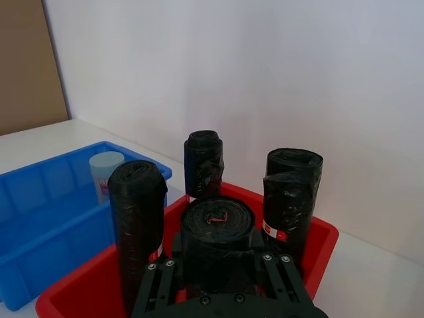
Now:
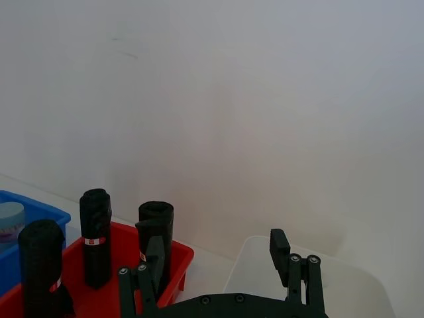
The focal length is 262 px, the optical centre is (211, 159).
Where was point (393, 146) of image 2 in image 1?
out of view
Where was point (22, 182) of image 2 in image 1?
[126, 139]
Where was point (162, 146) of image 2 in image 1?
[286, 82]
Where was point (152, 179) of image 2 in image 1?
[268, 130]
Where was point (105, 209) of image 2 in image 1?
[216, 157]
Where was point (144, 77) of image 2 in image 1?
out of view
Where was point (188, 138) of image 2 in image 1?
[328, 65]
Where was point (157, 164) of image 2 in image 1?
[277, 109]
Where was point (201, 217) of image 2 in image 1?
[338, 184]
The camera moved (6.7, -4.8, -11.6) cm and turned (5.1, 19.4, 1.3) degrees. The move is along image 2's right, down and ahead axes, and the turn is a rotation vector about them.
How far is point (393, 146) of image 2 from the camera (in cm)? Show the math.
Same point in image 1: out of view, so can't triangulate
Estimated depth ≈ 36.2 cm
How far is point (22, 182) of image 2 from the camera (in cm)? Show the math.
Same point in image 1: (126, 139)
Lens distortion: small
With the camera's turn undone = (126, 139) rotated by (-5.1, -19.4, -1.3) degrees = (11, 164)
Parallax in y = 164 − 182 = -18 px
Pixels from centre = 164 − 159 = 5 px
Depth = (focal length × move down − pixels from centre × move ahead) / parallax = (262 × (-4.8) − 5 × (-11.6)) / (-18) = (-1257.6 − (-58)) / (-18) = -1199.6 / (-18) = 66.6 cm
